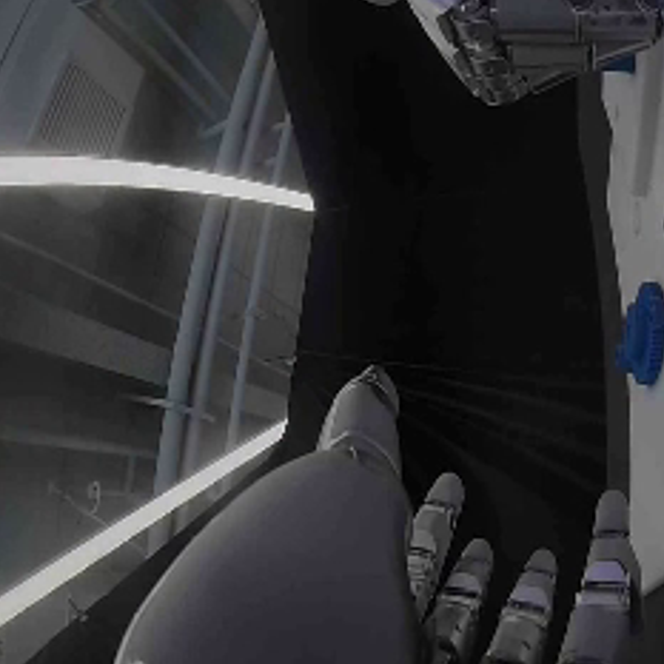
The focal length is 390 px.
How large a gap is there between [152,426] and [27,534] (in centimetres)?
94.3

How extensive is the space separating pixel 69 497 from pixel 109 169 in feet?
4.96

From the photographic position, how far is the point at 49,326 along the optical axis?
5.511 feet

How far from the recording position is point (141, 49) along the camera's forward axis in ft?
7.49

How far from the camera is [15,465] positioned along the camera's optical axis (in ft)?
5.48

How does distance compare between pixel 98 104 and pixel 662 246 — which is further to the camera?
pixel 98 104

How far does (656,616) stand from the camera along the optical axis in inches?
5.23

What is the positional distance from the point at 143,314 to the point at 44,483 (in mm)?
1002

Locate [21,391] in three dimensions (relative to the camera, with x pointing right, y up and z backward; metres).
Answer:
(-1.622, -0.175, -1.637)

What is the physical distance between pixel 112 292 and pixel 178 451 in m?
0.85

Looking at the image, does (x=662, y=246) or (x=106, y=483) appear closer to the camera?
(x=662, y=246)

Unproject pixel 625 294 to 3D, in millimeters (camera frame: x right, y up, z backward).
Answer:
(254, 37, -284)

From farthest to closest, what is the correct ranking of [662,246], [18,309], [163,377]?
[163,377] → [18,309] → [662,246]

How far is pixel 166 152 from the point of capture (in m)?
2.44

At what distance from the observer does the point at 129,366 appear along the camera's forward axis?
201.5cm

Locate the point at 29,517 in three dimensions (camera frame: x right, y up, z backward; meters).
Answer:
(-1.745, -0.765, -1.702)

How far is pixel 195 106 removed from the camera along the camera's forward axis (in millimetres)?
2588

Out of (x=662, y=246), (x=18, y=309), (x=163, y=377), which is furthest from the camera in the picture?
(x=163, y=377)

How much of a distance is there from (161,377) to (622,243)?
7.438ft

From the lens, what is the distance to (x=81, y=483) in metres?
1.93

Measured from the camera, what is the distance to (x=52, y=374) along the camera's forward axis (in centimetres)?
177.5

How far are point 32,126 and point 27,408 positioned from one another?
1279mm

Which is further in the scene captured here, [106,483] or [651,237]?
[106,483]
